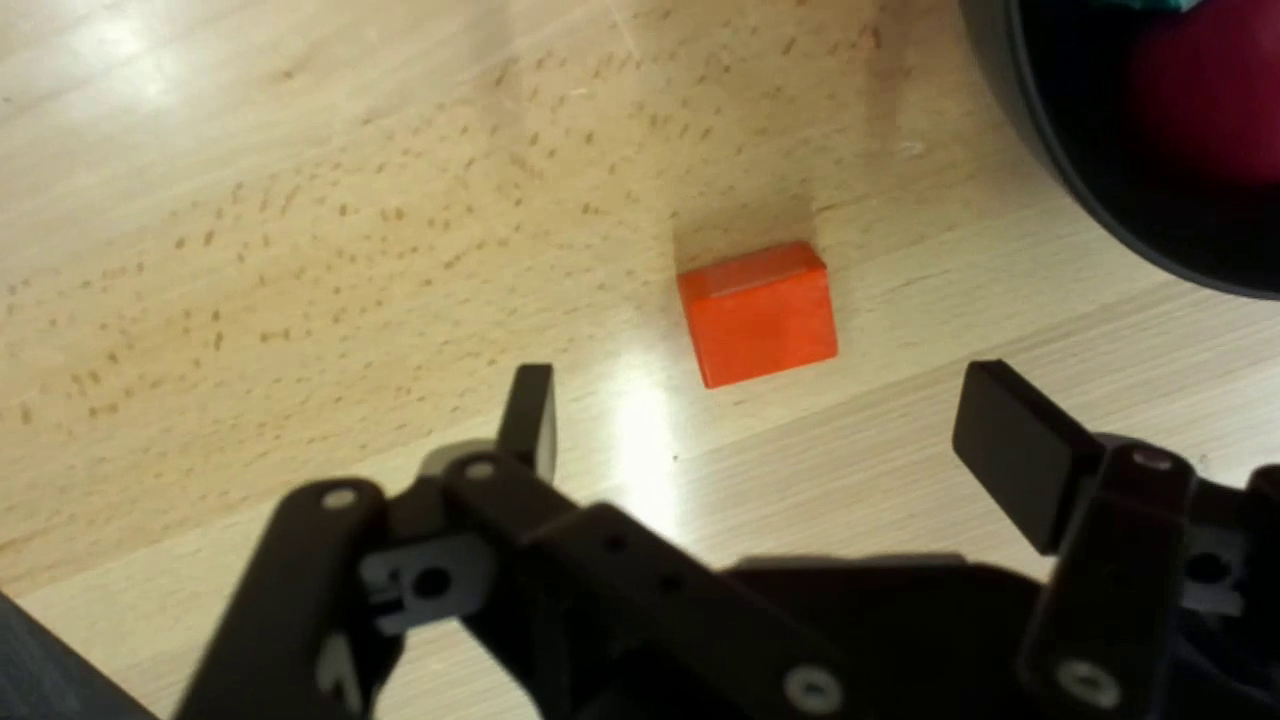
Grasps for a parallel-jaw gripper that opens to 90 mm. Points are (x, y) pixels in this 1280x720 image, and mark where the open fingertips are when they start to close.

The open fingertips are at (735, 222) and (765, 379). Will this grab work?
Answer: Yes

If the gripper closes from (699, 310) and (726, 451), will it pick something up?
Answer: No

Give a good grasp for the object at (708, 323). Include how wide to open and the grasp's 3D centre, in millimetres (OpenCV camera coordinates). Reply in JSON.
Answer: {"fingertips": [[616, 378], [902, 239]], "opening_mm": 87, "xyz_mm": [31, -15, 205]}

